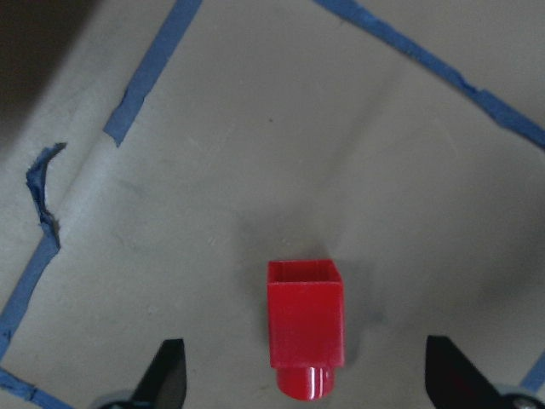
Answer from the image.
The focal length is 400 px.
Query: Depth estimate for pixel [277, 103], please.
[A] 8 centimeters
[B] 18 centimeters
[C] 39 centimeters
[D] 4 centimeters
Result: [B] 18 centimeters
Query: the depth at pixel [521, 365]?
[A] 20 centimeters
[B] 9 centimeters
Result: [A] 20 centimeters
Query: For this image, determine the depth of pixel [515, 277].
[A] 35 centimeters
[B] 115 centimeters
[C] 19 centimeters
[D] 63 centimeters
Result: [C] 19 centimeters
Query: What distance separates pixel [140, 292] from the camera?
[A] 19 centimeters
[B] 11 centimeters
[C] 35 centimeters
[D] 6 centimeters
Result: [A] 19 centimeters
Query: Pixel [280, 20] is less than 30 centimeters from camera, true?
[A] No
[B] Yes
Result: [B] Yes
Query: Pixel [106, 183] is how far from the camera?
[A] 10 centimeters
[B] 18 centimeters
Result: [B] 18 centimeters
